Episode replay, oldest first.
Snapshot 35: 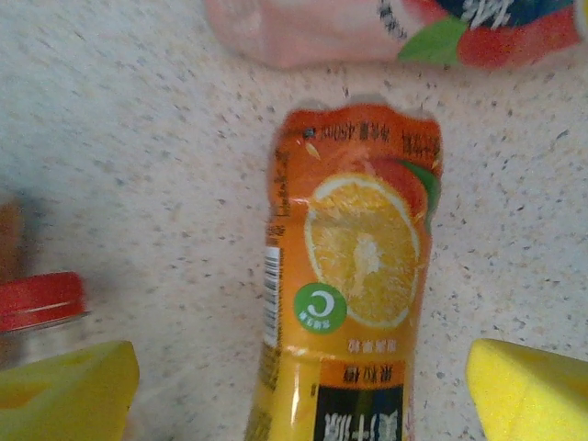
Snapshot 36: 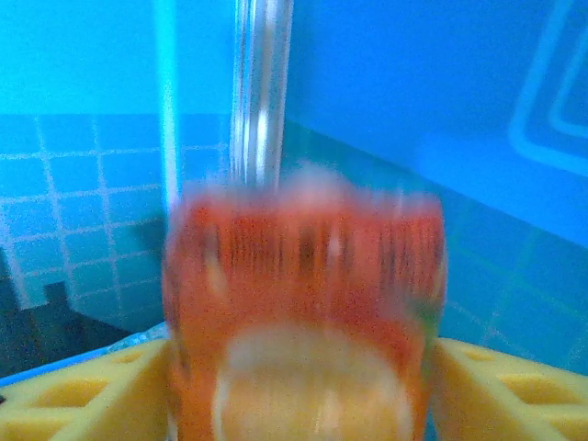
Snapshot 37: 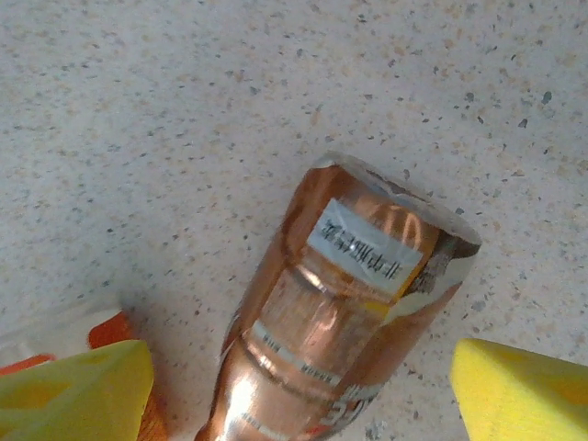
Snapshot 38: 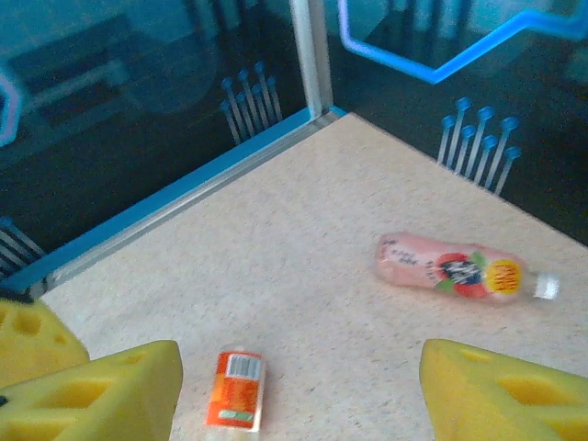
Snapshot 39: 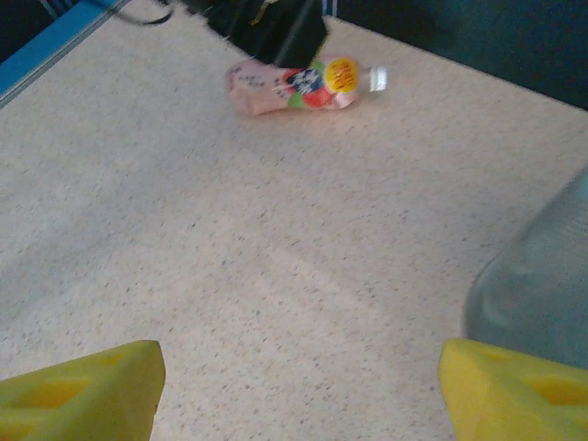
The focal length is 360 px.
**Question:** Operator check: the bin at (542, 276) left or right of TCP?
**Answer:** right

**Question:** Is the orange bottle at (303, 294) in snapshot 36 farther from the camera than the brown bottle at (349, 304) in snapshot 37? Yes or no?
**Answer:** no

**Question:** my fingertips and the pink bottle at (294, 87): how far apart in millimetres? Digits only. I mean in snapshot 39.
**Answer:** 421

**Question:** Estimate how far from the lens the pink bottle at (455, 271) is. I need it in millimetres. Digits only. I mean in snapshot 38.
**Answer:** 436

